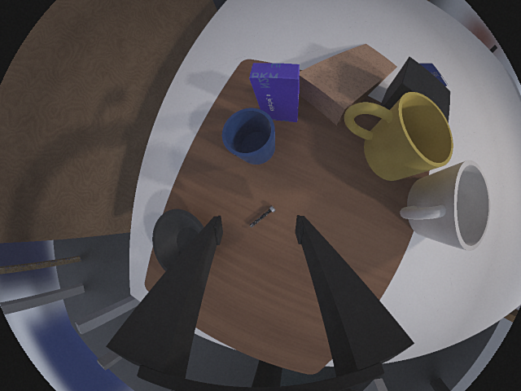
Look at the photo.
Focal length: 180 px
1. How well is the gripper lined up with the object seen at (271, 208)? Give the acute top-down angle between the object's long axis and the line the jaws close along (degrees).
38
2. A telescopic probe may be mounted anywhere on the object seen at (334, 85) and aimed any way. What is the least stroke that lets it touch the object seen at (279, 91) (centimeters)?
1.7
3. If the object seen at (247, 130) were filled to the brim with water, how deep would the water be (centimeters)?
4.2
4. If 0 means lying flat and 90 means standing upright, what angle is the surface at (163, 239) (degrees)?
52
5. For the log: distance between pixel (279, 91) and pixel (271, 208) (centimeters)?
11.1
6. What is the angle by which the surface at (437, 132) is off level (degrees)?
90
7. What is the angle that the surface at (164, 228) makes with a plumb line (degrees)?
37
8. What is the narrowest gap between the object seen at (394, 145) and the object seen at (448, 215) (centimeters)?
1.3
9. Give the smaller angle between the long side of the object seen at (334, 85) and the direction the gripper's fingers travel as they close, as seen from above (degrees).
42
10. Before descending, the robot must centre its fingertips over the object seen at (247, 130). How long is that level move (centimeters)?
8.1
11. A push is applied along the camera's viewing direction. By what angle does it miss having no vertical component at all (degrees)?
79
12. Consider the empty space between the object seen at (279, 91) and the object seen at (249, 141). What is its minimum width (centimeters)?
1.1
